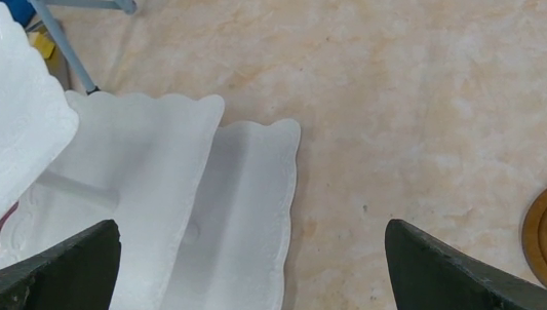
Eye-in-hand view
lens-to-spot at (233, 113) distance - 52.3cm
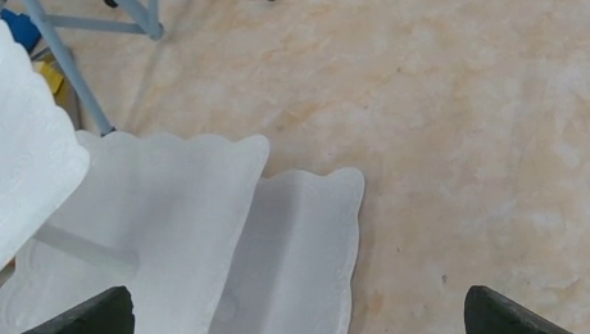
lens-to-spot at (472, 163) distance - 44.9cm
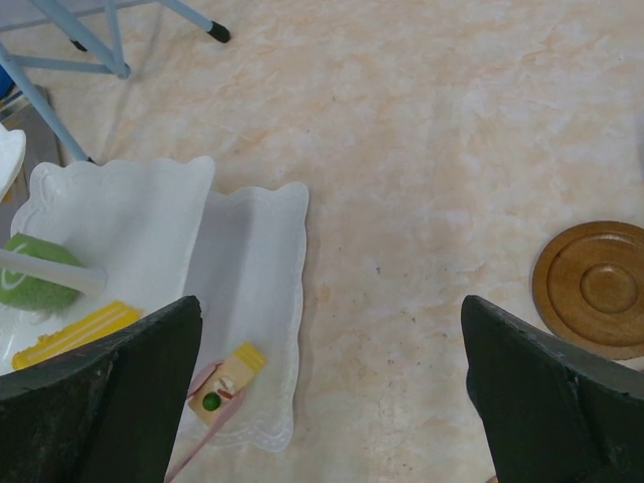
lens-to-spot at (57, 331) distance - 29.7cm
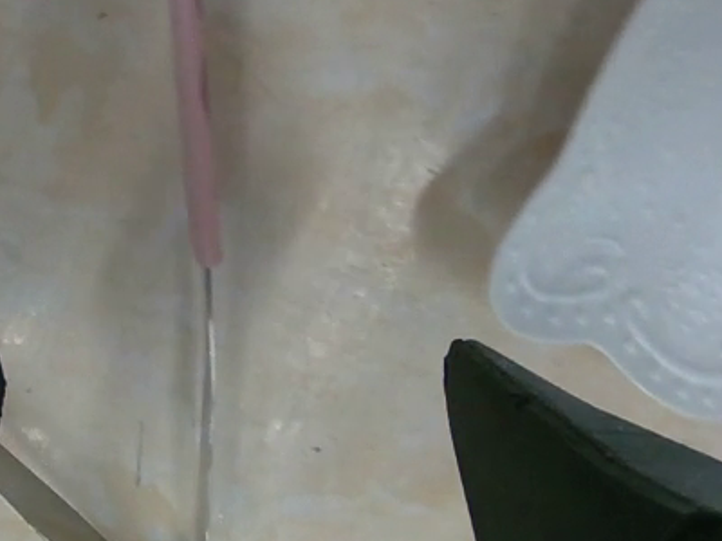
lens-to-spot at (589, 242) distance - 20.5cm
